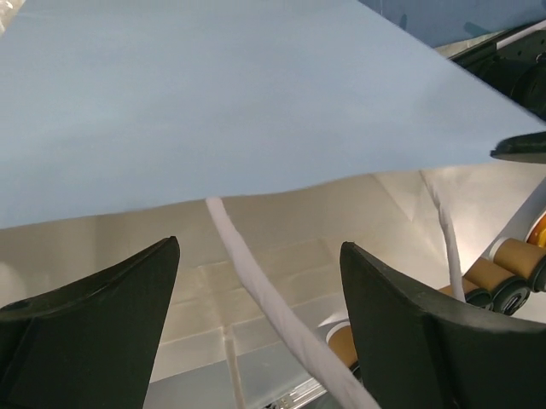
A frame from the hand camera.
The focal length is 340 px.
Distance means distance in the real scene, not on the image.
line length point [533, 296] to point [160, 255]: 33.0 inches
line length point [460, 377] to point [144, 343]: 3.7 inches
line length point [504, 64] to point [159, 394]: 27.6 inches
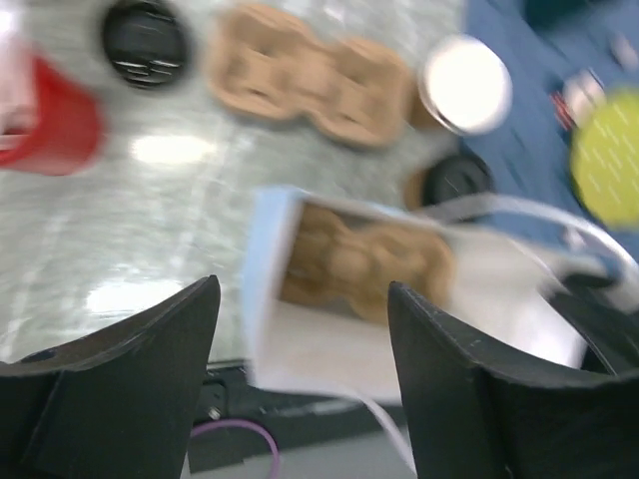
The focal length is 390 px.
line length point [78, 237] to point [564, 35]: 26.7 inches
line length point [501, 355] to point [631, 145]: 26.8 inches
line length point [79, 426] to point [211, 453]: 19.1 inches
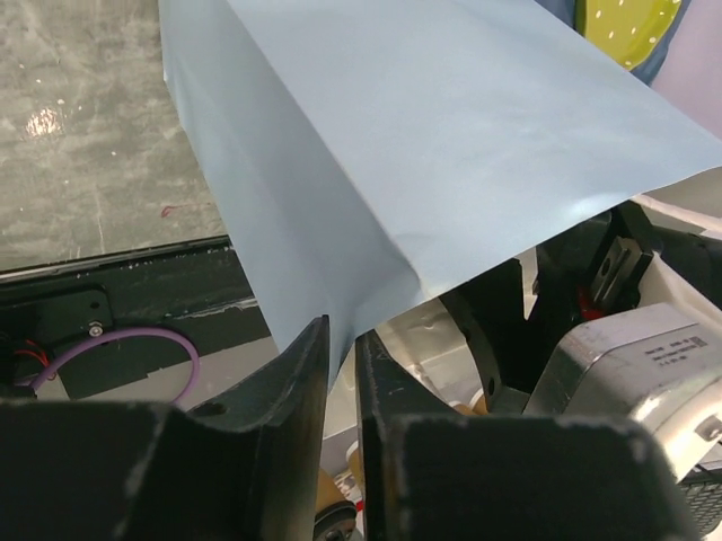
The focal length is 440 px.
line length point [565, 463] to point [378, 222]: 3.9 inches
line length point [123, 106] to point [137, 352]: 8.6 inches
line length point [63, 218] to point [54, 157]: 1.8 inches
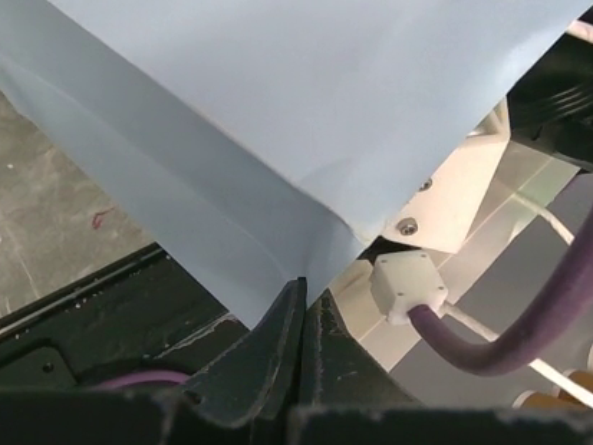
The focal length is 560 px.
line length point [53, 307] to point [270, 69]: 11.2 inches
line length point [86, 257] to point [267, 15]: 10.7 inches
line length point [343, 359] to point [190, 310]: 13.1 inches
